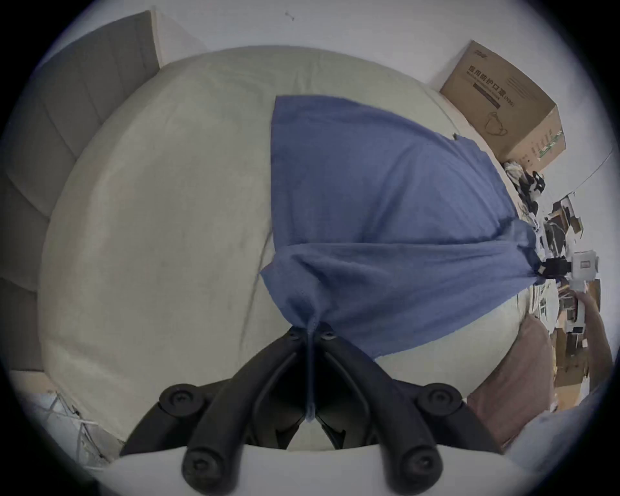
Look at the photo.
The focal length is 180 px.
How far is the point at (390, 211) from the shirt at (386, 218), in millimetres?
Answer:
~15 mm
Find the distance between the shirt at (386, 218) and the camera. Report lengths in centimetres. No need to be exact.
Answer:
~21 cm
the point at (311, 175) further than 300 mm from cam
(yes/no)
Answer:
no
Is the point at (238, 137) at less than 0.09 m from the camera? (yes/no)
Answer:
no
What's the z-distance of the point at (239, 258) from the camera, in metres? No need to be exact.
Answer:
~0.16 m
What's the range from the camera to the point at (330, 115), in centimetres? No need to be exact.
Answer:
~24 cm
